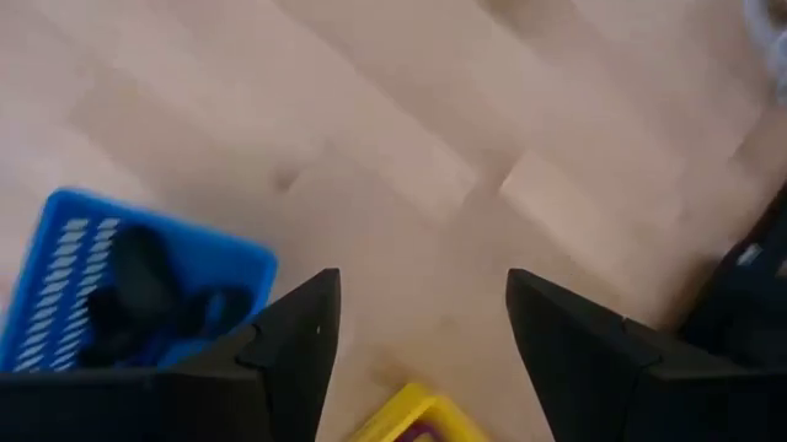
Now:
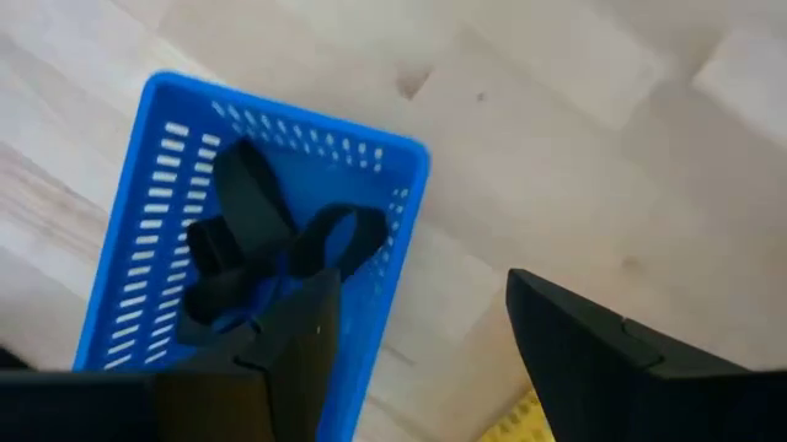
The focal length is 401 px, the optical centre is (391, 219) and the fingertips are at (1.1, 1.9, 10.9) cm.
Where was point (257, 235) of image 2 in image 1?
[147, 305]
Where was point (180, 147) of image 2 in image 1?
[79, 236]
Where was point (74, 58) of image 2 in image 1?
out of view
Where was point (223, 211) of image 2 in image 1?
[117, 283]
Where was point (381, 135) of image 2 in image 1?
[239, 245]
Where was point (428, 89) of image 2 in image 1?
[298, 184]
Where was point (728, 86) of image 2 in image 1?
[525, 194]
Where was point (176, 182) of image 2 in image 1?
[74, 263]
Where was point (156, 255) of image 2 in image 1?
[53, 323]
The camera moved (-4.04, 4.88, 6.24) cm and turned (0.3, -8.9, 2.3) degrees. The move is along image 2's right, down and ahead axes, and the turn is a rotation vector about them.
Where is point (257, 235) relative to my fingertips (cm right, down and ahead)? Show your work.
Match in image 1: (147, 305)
Lens distortion: small
Without the rotation = (147, 305) rotated by (-0.3, 8.9, -2.3) degrees = (229, 308)
Disparity in y = 308 - 235 = 73 px
Pixels from centre = 308 - 219 = 89 px
Depth = (focal length · move down - pixels from centre · move ahead) / disparity = (401 · 4.88 - 89 · 6.24) / 73 = (1956.88 - 555.36) / 73 = 1401.52 / 73 = 19.2 cm
Right of the camera = (x - centre x) · depth / focal length = (257 - 391) · 19.2 / 401 = -6.4 cm
Down from the camera = (y - centre y) · depth / focal length = (235 - 219) · 19.2 / 401 = 0.8 cm
Offset = (right, down, depth) - fingertips = (-6.4, 0.8, 19.2) - (1.1, 1.9, 10.9) = (-7.5, -1.1, 8.3) cm
Is that point where the fingertips would close? no
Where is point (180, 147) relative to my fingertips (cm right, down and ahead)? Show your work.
Match in image 1: (79, 236)
Lens distortion: small
Without the rotation = (79, 236) rotated by (-0.3, 8.9, -2.3) degrees = (170, 246)
Disparity in y = 246 - 147 = 99 px
Pixels from centre = 246 - 219 = 27 px
Depth = (focal length · move down - pixels from centre · move ahead) / disparity = (401 · 4.88 - 27 · 6.24) / 99 = (1956.88 - 168.48) / 99 = 1788.4 / 99 = 18.1 cm
Right of the camera ≈ -9.7 cm
Down from the camera ≈ -3.3 cm
Offset = (right, down, depth) - fingertips = (-9.7, -3.3, 18.1) - (1.1, 1.9, 10.9) = (-10.8, -5.2, 7.2) cm
Is that point where the fingertips would close? no
